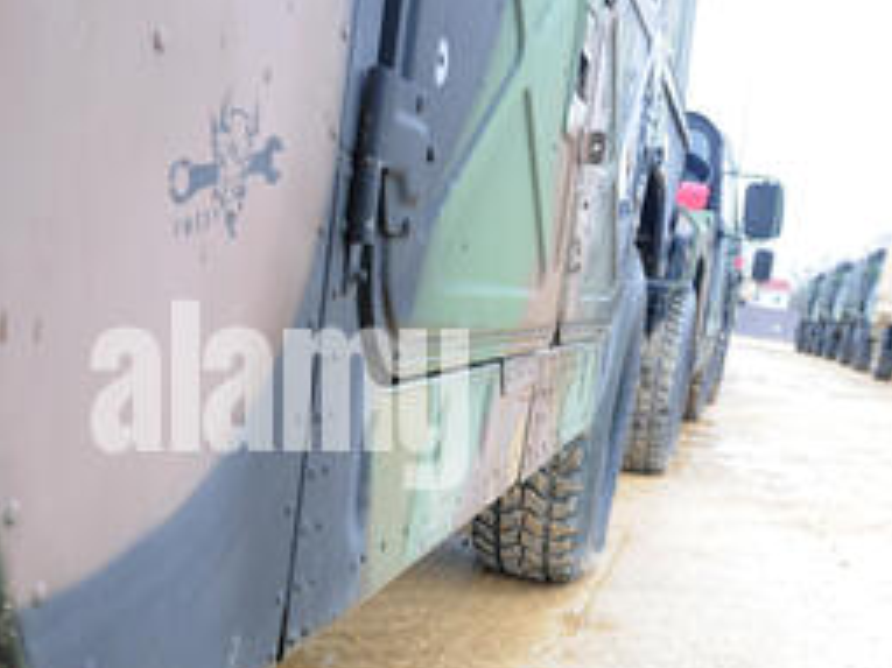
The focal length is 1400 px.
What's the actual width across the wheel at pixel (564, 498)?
0.28 m.

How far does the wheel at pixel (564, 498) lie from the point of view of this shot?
4.17 m.

